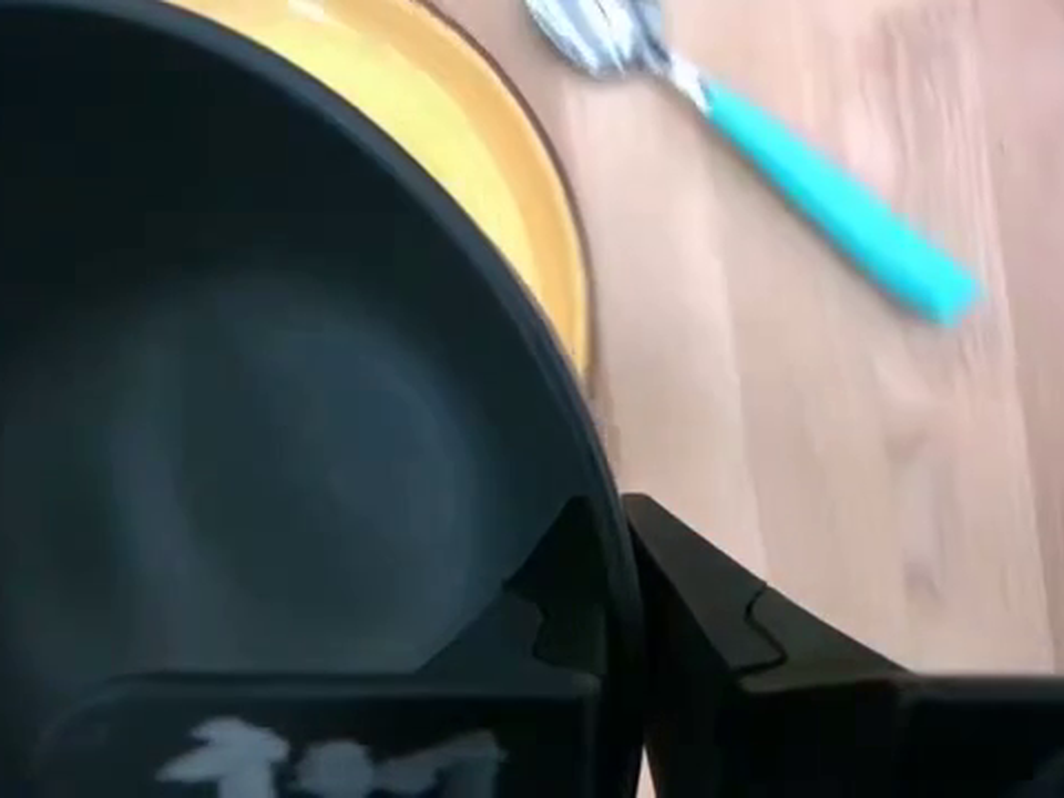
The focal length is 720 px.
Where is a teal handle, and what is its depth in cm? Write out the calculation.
Location: (903, 262)
Edge pixels: (704, 99), (963, 311)
Apparent size = sqrt((963 - 704)^2 + (311 - 99)^2) = 335 px
Physical size ≈ 11.5 cm
Depth = focal length * physical size / apparent size = 720 * 11.5 / 335 = 24.7 cm
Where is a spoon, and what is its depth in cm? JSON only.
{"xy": [604, 32], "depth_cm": 24.6}
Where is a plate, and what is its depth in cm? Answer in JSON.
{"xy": [375, 47], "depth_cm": 25.4}
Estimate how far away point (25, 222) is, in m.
0.12
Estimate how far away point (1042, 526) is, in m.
0.25
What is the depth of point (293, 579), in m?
0.14
